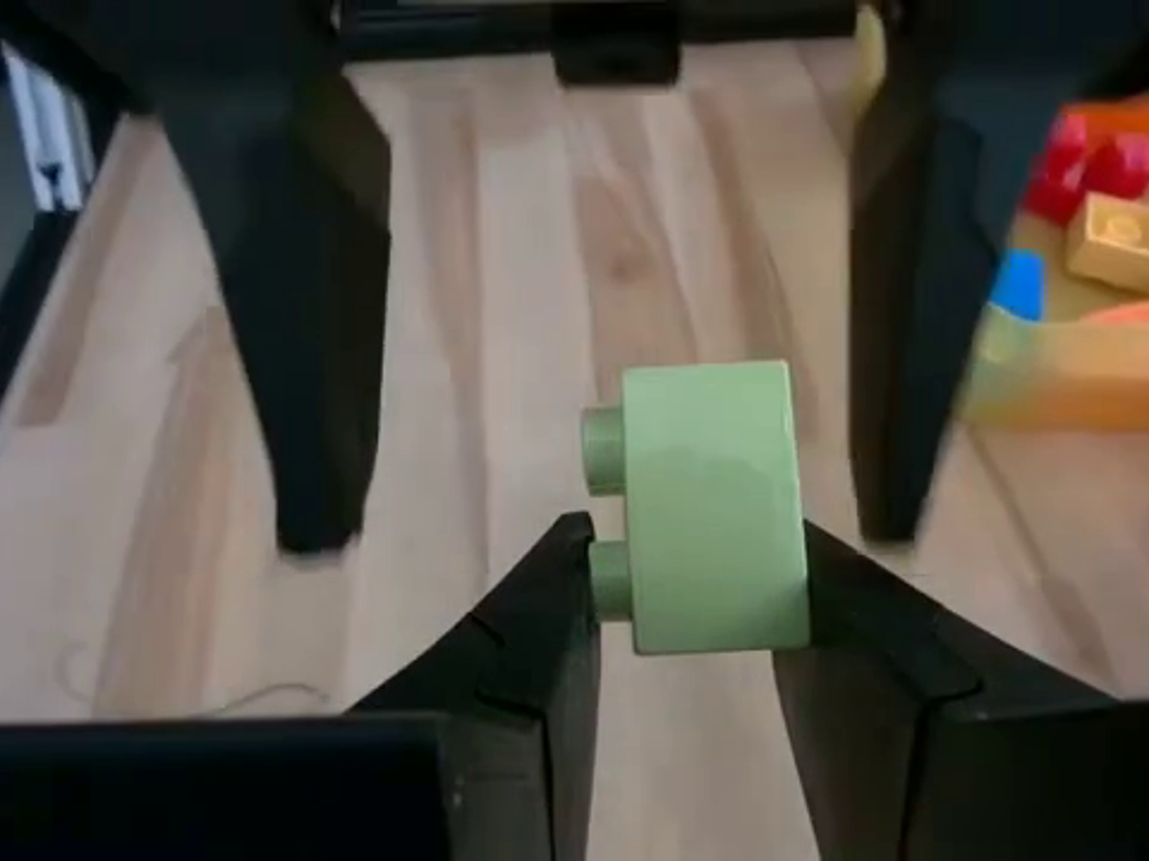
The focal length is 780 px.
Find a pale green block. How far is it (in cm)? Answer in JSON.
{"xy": [714, 501], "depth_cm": 8.9}
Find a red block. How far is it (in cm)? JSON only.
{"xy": [1123, 163], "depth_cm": 33.9}
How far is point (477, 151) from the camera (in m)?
0.40
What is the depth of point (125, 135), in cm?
40.3
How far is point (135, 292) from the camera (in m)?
0.34
